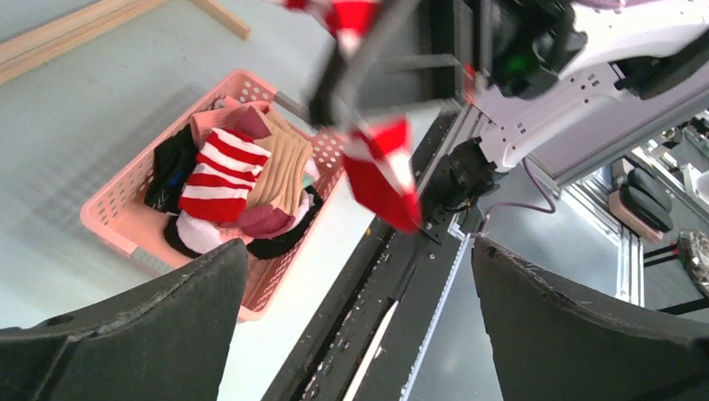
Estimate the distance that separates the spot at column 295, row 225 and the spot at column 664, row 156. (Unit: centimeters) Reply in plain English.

A string stretched from the spot at column 295, row 225 to the spot at column 664, row 156 would measure 132.5 centimeters.

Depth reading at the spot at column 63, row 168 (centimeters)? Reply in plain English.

The image puts the spot at column 63, row 168 at a depth of 46.3 centimeters.

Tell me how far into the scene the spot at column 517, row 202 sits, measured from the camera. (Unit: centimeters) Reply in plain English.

The distance from the camera to the spot at column 517, row 202 comes out to 81.7 centimeters.

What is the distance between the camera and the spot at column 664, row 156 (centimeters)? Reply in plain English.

The range from the camera to the spot at column 664, row 156 is 122.4 centimeters.

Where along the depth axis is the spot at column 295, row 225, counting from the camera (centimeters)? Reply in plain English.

Measured from the camera, the spot at column 295, row 225 is 49.0 centimeters away.

